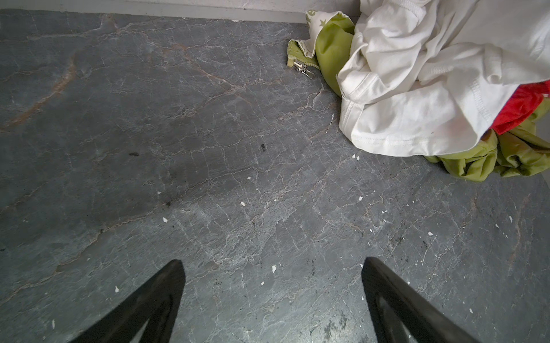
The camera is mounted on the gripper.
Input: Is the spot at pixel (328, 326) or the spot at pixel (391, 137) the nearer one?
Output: the spot at pixel (328, 326)
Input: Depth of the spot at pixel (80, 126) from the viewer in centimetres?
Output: 17.4 centimetres
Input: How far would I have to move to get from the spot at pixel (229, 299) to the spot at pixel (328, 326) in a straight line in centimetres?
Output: 10.7 centimetres
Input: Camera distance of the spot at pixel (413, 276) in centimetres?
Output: 24.4 centimetres
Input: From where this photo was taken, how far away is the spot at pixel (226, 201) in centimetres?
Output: 19.8 centimetres
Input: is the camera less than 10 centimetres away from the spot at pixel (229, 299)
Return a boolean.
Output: false
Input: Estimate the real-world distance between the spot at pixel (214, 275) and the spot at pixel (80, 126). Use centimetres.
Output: 17.6 centimetres
